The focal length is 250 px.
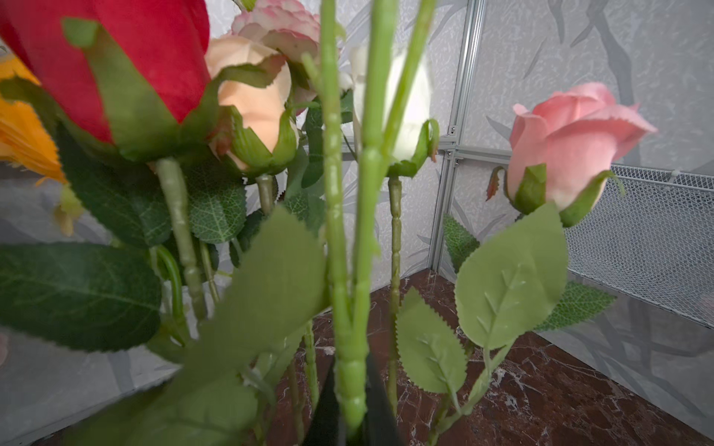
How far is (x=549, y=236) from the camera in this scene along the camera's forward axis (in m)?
0.112

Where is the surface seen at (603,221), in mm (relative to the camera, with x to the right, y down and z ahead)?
(490, -1, 494)

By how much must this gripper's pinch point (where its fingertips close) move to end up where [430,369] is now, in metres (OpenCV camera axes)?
(0.038, 0.017, 0.030)

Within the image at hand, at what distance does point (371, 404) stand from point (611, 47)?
709 millimetres

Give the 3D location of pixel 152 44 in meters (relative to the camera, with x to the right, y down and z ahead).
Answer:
(-0.053, -0.044, 0.065)

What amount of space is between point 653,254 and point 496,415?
387mm

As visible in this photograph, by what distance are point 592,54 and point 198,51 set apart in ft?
2.303

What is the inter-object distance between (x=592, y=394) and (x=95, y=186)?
28.50 inches

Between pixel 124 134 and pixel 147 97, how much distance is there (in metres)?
0.011

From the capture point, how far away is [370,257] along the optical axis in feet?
0.212

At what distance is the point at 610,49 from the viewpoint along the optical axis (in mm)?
467

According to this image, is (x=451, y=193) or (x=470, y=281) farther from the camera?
(x=451, y=193)

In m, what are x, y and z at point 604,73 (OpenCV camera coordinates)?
(0.476, -0.266, 0.478)

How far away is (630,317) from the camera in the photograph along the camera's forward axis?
0.500 m

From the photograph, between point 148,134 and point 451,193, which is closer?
point 148,134

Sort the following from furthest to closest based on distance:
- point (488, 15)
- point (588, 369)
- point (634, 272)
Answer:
point (488, 15) > point (588, 369) > point (634, 272)

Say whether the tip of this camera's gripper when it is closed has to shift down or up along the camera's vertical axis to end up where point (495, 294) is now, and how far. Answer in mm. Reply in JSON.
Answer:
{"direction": "up", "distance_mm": 18}

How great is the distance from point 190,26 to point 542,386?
2.187 feet

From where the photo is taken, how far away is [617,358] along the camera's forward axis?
1.726 ft

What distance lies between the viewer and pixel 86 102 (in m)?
0.063

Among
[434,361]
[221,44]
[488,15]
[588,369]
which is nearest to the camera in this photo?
[221,44]

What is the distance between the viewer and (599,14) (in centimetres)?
47.1

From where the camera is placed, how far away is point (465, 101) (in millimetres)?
692

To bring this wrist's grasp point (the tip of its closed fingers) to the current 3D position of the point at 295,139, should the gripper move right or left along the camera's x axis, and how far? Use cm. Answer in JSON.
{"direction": "left", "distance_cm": 2.8}

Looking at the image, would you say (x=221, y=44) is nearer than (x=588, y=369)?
Yes

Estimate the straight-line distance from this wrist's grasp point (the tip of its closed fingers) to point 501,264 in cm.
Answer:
8.1

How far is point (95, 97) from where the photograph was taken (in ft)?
0.207
